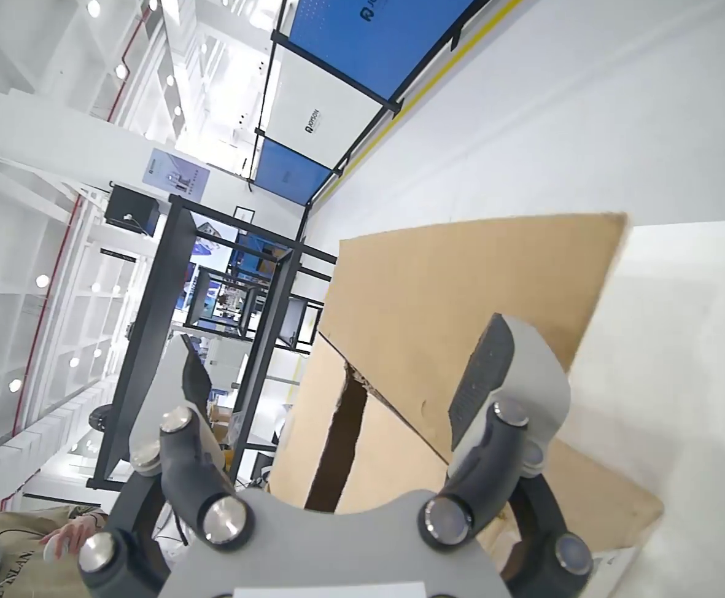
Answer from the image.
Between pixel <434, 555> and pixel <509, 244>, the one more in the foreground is pixel <434, 555>.
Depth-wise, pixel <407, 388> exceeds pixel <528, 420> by 95 millimetres.
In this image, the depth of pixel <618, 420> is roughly 217 millimetres.
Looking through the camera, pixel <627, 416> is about 213 millimetres away.
